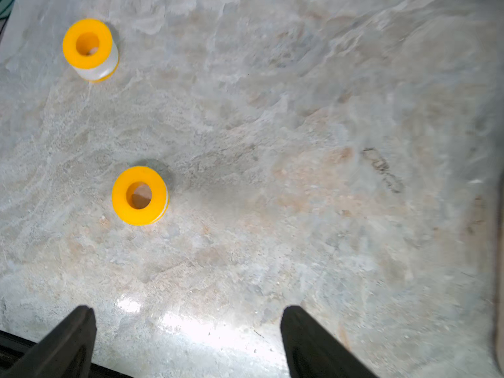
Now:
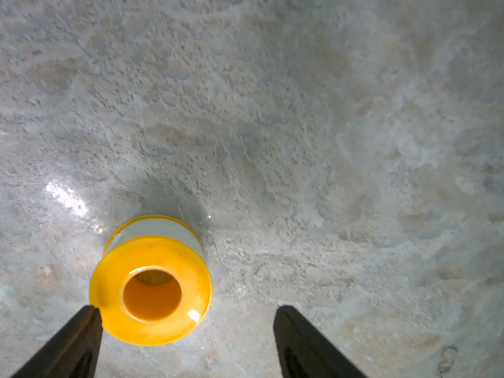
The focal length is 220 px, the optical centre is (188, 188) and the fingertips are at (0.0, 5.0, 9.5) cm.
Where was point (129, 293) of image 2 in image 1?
[132, 199]
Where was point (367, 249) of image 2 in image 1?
[246, 126]
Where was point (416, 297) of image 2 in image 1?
[302, 133]
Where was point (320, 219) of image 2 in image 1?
[210, 127]
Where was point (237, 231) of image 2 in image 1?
[175, 154]
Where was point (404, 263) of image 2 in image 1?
[274, 121]
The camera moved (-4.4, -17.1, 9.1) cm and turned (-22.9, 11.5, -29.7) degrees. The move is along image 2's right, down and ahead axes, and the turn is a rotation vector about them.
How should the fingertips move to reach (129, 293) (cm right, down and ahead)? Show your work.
Match in image 1: (132, 199)
Lens distortion: small
Without the rotation = (132, 199) rotated by (22.9, -11.5, 29.7) degrees = (103, 60)
Parallax in y = 60 − 293 = -233 px
Pixels from centre = 60 − 188 = -128 px
Depth = (focal length × move down − pixels from centre × move ahead) ÷ parallax = (220 × (-17.1) − (-128) × 9.1) ÷ (-233) = (-3762 − (-1164.8)) ÷ (-233) = -2597.2 ÷ (-233) = 11.1 cm
Right of the camera ≈ -3.0 cm
Down from the camera ≈ 5.0 cm
Offset = (right, down, depth) − fingertips = (-3.0, 5.0, 11.1) − (0.0, 5.0, 9.5) = (-3.0, 0.0, 1.6) cm
Would closing now pinch that exact spot? no
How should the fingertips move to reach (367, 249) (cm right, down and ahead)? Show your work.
Match in image 1: (246, 126)
Lens distortion: small
Without the rotation = (246, 126) rotated by (22.9, -11.5, 29.7) degrees = (258, 58)
Parallax in y = 58 − 249 = -191 px
Pixels from centre = 58 − 188 = -130 px
Depth = (focal length × move down − pixels from centre × move ahead) ÷ parallax = (220 × (-17.1) − (-130) × 9.1) ÷ (-191) = (-3762 − (-1183)) ÷ (-191) = -2579 ÷ (-191) = 13.5 cm
Right of the camera ≈ 11.0 cm
Down from the camera ≈ 3.5 cm
Offset = (right, down, depth) − fingertips = (11.0, 3.5, 13.5) − (0.0, 5.0, 9.5) = (11.0, -1.5, 4.0) cm
Would closing now pinch that exact spot? no
